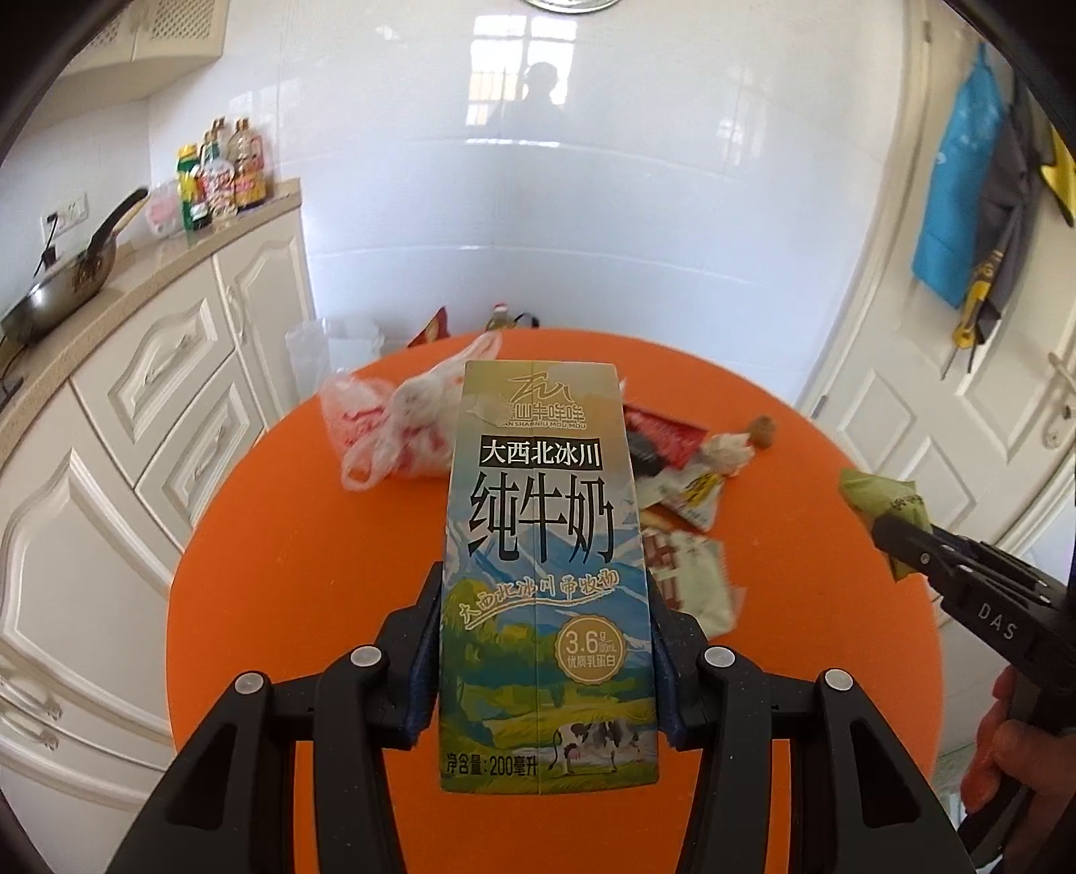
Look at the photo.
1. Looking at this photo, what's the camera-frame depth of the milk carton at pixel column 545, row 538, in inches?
Depth: 3.9 inches.
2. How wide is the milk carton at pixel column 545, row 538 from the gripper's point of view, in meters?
Close to 0.047 meters.
